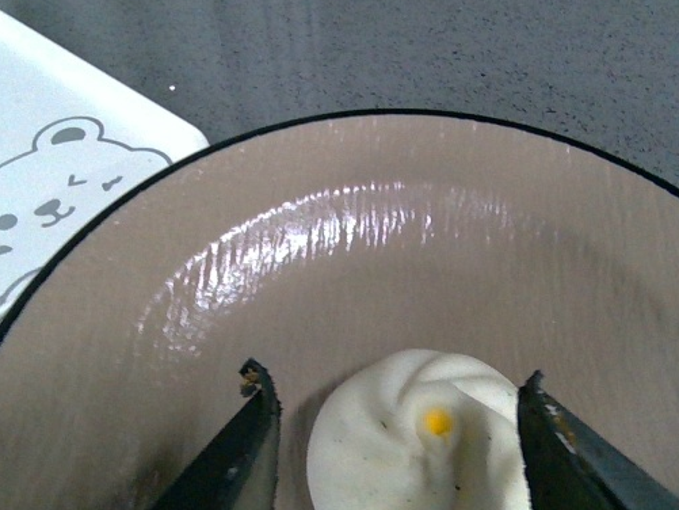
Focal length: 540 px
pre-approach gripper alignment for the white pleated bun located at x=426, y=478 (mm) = 8 to the right, then 18 down
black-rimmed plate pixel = x=453, y=257
